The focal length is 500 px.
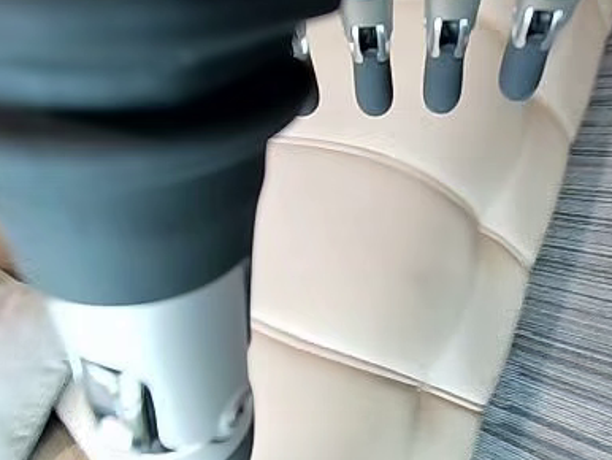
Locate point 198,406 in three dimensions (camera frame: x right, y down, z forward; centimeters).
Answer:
(-1.4, 2.4, 7.1)

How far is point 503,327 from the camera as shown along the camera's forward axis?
592 mm

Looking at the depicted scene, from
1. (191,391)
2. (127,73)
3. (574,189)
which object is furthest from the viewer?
(574,189)

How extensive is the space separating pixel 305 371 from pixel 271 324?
50 millimetres

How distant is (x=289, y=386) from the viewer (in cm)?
41.4

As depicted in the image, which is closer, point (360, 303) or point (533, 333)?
point (360, 303)

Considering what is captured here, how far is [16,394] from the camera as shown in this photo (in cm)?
57.3

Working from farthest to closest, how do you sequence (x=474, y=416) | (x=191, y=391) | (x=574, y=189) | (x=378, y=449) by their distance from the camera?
(x=574, y=189), (x=474, y=416), (x=378, y=449), (x=191, y=391)

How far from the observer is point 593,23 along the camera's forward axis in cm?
69.2

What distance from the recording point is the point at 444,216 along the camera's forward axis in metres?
0.47

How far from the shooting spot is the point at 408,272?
1.459 feet

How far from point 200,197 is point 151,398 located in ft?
0.10

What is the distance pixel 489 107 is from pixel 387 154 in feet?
0.45

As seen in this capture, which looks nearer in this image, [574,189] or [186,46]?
[186,46]

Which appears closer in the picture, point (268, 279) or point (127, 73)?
point (127, 73)

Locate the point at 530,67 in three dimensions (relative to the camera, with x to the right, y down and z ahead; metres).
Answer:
(0.073, -0.053, 0.155)

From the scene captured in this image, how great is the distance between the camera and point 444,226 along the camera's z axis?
472mm

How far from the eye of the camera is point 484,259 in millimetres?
525

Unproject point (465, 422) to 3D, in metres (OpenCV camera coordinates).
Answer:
(0.169, 0.203, 0.527)

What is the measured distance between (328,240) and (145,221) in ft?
1.28

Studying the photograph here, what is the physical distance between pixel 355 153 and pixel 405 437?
0.26 m

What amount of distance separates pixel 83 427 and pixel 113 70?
0.57 m

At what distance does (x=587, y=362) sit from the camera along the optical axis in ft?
1.95
